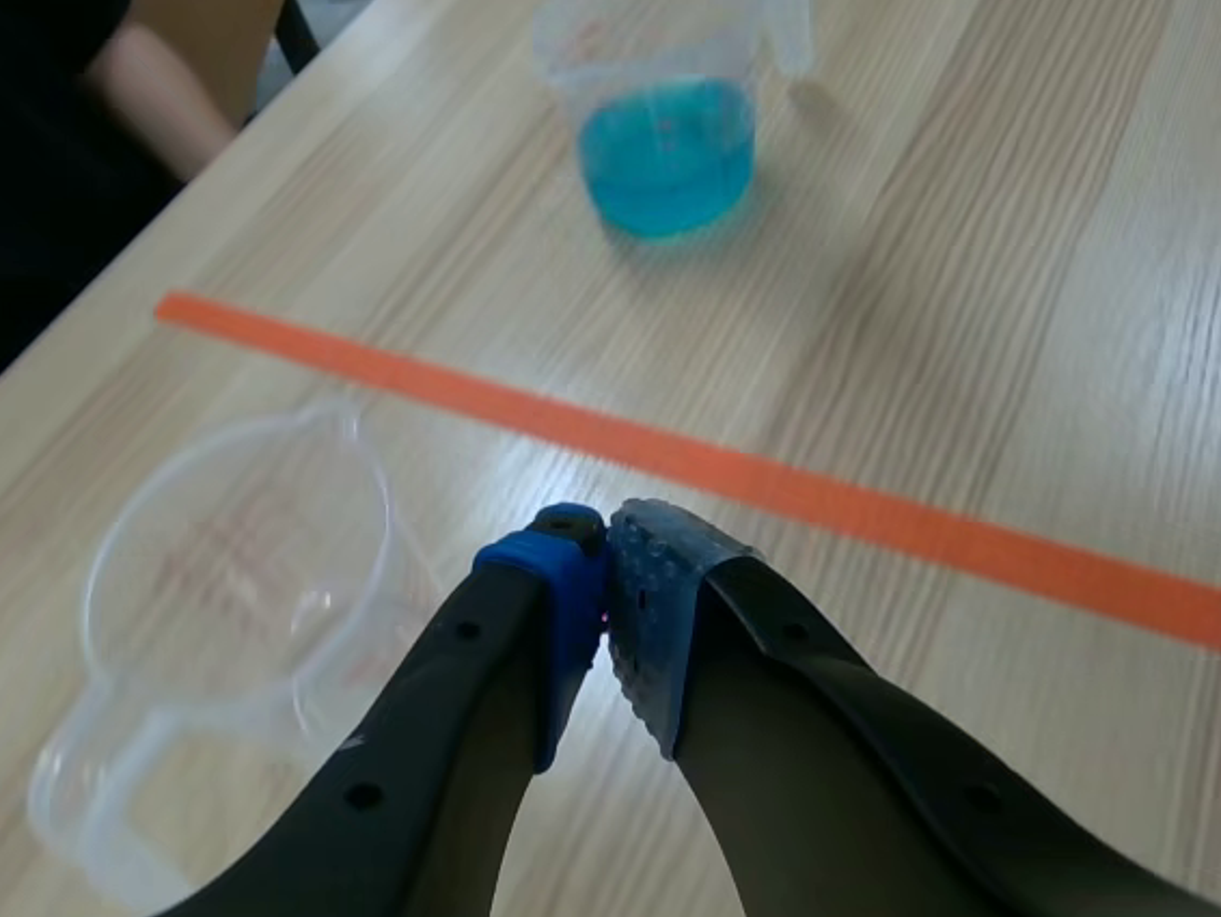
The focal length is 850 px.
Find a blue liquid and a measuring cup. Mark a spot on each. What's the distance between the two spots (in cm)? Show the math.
Blue liquid: at (669, 147), depth ≈ 33.5 cm
Measuring cup: at (262, 590), depth ≈ 33.2 cm
Difference in the image plane ≈ 23.8 cm
Depth difference = 33.5 − 33.2 = 0.3 cm
Distance = √(difference in the image plane² + depth difference²) = √(23.8² + 0.3²) = 23.8 cm
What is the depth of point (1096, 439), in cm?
27.5
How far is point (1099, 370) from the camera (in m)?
0.289
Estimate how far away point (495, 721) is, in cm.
8.4
